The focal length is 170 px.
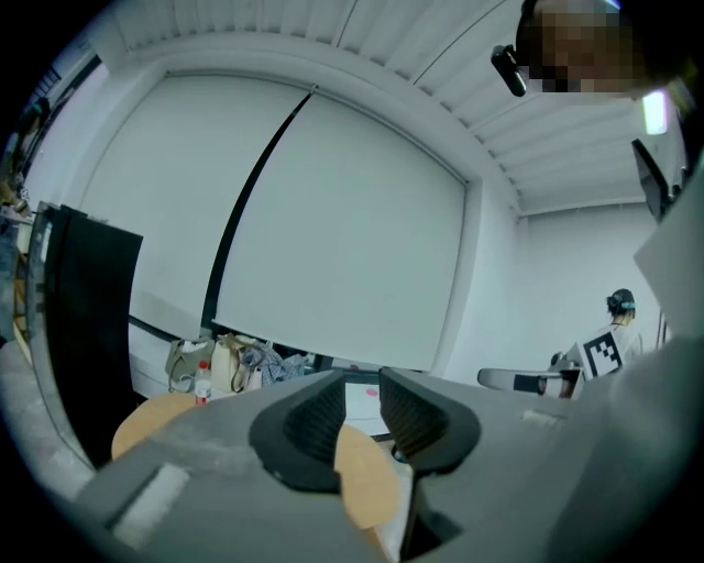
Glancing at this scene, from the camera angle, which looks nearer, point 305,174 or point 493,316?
point 305,174

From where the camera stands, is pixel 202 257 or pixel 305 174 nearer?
pixel 202 257

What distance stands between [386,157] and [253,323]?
60.34 inches

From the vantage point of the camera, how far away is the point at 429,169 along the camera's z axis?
1.238 metres

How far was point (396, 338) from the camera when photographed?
1221 millimetres

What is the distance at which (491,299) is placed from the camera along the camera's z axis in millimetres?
1316

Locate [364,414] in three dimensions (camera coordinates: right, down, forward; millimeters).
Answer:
(70, 892, 949)

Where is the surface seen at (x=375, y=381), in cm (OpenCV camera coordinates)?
(18.5, 85.3, 130.6)

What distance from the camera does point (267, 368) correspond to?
693 millimetres

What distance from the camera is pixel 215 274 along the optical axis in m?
0.837

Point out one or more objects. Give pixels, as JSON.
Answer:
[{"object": "table", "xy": [149, 423]}]

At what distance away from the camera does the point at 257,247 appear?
899mm

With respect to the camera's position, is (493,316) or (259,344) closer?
(259,344)

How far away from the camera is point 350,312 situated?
1.097 m

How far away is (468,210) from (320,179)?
1.384m

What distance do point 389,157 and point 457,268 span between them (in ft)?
3.617

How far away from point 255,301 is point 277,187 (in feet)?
2.383

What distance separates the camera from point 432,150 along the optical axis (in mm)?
1195
